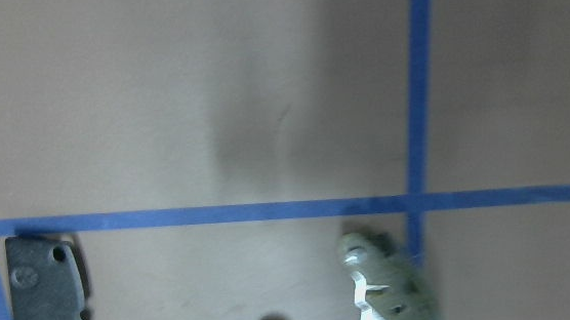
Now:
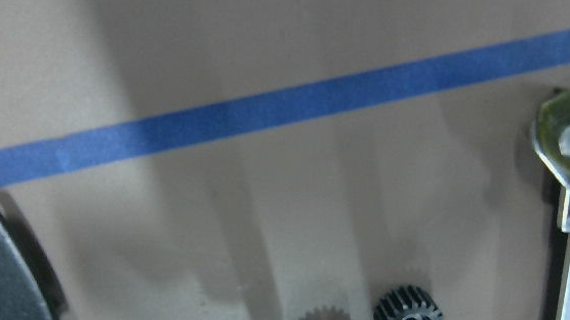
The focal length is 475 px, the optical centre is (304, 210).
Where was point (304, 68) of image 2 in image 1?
[126, 229]
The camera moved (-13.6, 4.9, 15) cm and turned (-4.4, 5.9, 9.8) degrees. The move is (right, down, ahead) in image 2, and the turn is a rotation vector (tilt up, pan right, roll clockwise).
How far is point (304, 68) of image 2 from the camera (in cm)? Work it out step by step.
In image 1: (126, 229)
Lens distortion: small
Corrected for the turn = (126, 229) rotated by (4.4, -5.9, -9.8) degrees = (72, 228)
Shift in x = 72 - 304 = -232 px
Pixels from centre = 72 - 304 = -232 px
Depth = (focal length · move right - pixels from centre · move ahead) / shift = (475 · (-13.6) - (-232) · 15) / (-232) = (-6460 - (-3480)) / (-232) = -2980 / (-232) = 12.8 cm
